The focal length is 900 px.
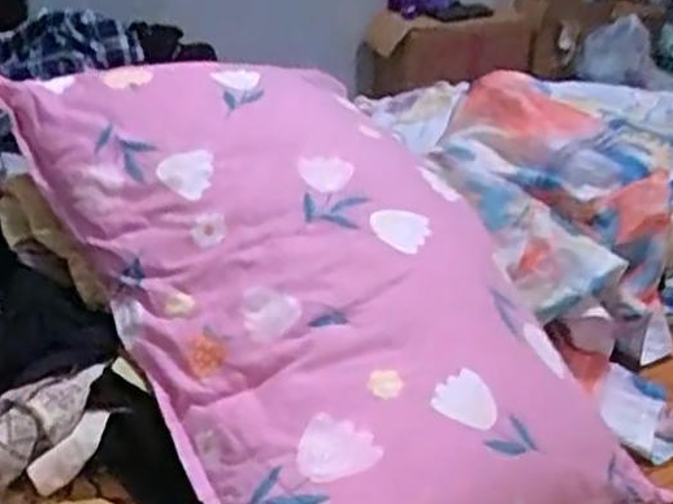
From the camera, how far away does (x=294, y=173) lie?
0.833 metres

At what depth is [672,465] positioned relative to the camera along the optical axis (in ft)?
2.844

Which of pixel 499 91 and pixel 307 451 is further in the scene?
pixel 499 91

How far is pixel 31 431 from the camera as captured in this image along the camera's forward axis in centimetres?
72.9

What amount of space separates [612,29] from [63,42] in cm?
130.8

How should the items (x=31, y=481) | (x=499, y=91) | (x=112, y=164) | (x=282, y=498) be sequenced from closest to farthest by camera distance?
(x=282, y=498) → (x=31, y=481) → (x=112, y=164) → (x=499, y=91)

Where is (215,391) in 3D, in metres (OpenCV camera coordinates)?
(-0.098, 0.113, 0.723)

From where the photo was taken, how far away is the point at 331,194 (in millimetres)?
828

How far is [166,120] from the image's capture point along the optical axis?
0.881 metres

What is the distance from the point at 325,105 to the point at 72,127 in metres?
0.255

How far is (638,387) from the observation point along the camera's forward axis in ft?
3.061

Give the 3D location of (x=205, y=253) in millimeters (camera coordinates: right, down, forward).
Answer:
(-114, 2, 788)

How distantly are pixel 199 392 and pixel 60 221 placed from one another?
0.234 m

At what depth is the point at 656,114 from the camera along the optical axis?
1289 mm

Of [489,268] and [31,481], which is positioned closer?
[31,481]

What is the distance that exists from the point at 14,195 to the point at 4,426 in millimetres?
256

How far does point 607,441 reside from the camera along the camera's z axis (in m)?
0.790

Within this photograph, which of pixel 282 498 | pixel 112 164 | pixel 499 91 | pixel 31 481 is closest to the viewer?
pixel 282 498

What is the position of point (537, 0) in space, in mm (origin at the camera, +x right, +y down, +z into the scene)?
(467, -583, 2187)

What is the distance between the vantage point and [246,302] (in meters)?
0.743

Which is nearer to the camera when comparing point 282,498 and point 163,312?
point 282,498

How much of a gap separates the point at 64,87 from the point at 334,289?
359 mm

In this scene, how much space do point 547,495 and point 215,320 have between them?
298 mm
